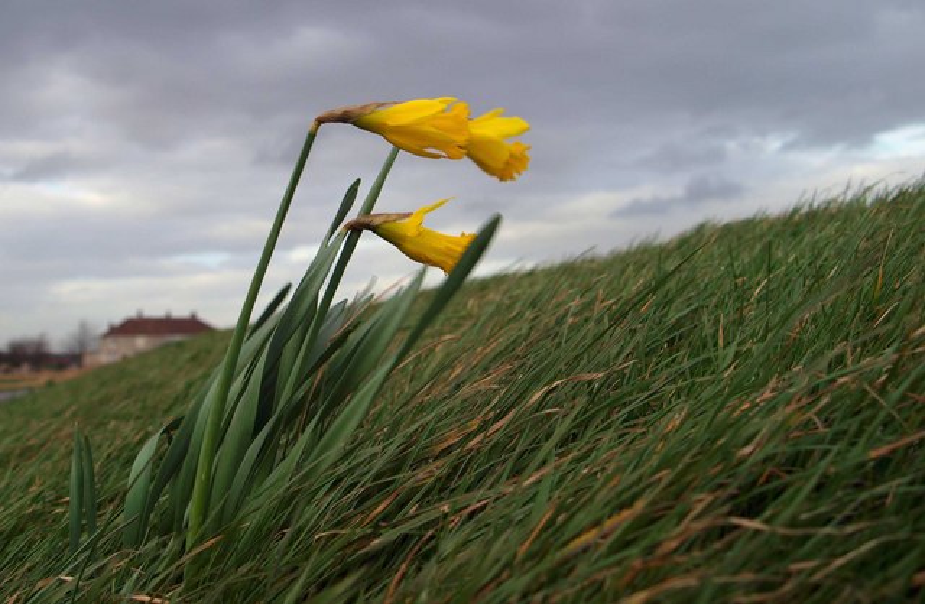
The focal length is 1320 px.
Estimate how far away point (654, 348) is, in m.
0.892
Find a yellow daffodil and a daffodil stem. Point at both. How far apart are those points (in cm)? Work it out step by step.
Yellow daffodil: at (412, 124), depth ≈ 74.4 cm
Daffodil stem: at (233, 359), depth ≈ 79.4 cm
Gap in the image plane ≈ 17.4 cm
Depth gap = 79.4 − 74.4 = 5.0 cm
Straight-line distance = √(gap in the image plane² + depth gap²) = √(17.4² + 5.0²) = 18.1 cm
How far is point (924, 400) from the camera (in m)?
0.697
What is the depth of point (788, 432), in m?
0.691
